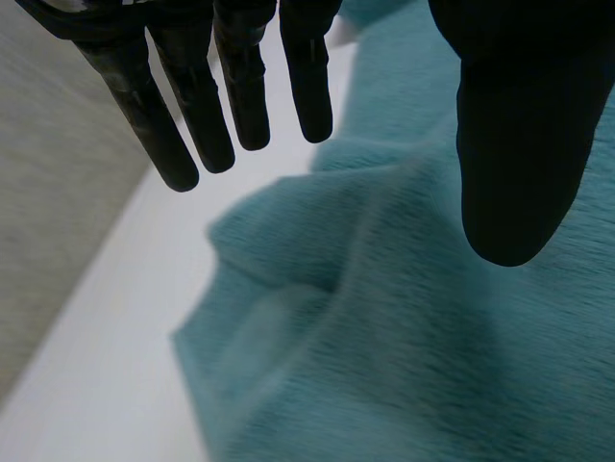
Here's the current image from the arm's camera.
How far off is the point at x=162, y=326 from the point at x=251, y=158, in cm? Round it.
about 19 centimetres

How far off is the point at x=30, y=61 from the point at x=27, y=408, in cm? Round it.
about 43 centimetres

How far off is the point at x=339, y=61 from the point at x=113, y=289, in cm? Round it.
about 37 centimetres

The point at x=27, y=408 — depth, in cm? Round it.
about 44 centimetres

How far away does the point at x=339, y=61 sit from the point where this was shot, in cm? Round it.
about 38 centimetres

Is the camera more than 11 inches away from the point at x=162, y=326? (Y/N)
Y

